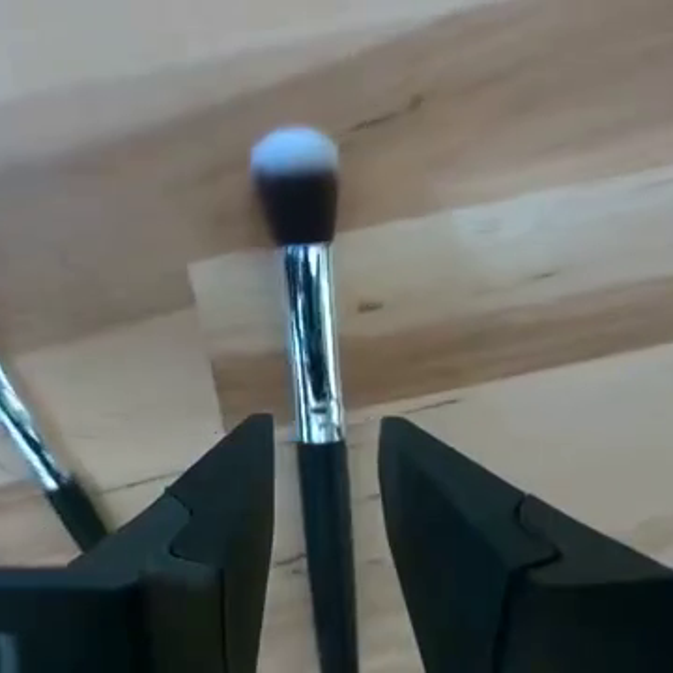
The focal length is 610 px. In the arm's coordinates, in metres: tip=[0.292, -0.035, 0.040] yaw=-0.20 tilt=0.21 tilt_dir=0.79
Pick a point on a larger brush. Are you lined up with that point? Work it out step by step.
Larger brush: pixel (307, 374)
Where the gripper would land: (308, 398)
Gap right in the picture ≈ 0.000 m
Gap up in the picture ≈ 0.005 m
Picture right, in the arm's axes = (cos(yaw), sin(yaw)) = (cos(-0.20), sin(-0.20)) = (0.980, -0.199)
Picture up, in the arm's axes = (-sin(yaw), cos(yaw)) = (0.199, 0.980)
Move = gap right × picture right + gap up × picture up = 0.000 × (0.980, -0.199) + 0.005 × (0.199, 0.980) = (0.001, 0.005) m
Goal = tip + move = (0.292, -0.035) + (0.001, 0.005) = (0.293, -0.030) m
Length of the move = √(0.001² + 0.005²) = 0.005 m
Lined up (within 0.02 m)? 0.005 < 0.02, so yes
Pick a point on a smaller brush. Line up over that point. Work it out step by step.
Smaller brush: pixel (0, 397)
Where the gripper would land: (308, 398)
Gap right in the picture ≈ -0.073 m
Gap up in the picture ≈ -0.002 m
Picture right, in the arm's axes = (cos(yaw), sin(yaw)) = (cos(-0.20), sin(-0.20)) = (0.980, -0.199)
Picture up, in the arm's axes = (-sin(yaw), cos(yaw)) = (0.199, 0.980)
Move = gap right × picture right + gap up × picture up = -0.073 × (0.980, -0.199) + (-0.002) × (0.199, 0.980) = (-0.072, 0.013) m
Goal = tip + move = (0.292, -0.035) + (-0.072, 0.013) = (0.220, -0.022) m
Length of the move = √((-0.072)² + 0.013²) = 0.073 m
Already lined up (within 0.02 m)? 0.073 ≥ 0.02, so no
